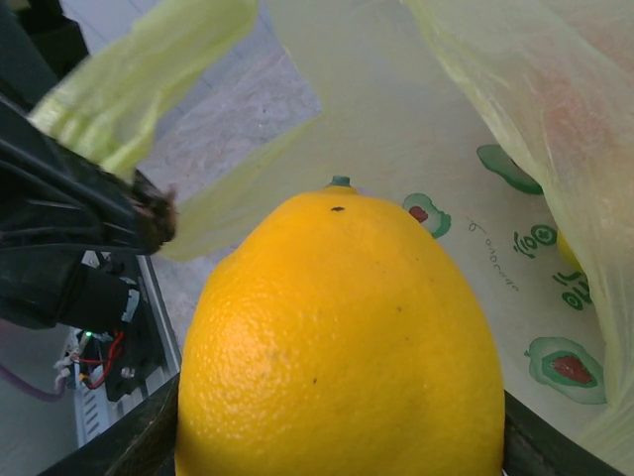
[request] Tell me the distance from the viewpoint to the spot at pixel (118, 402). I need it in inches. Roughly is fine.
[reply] 15 inches
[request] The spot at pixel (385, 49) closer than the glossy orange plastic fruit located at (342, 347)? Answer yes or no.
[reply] no
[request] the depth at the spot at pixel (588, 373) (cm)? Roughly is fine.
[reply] 20 centimetres
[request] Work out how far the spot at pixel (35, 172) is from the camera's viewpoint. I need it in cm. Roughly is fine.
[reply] 8 centimetres
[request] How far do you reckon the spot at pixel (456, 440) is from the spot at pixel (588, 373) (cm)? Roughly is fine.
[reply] 19 centimetres
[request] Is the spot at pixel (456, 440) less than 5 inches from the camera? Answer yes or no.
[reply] yes
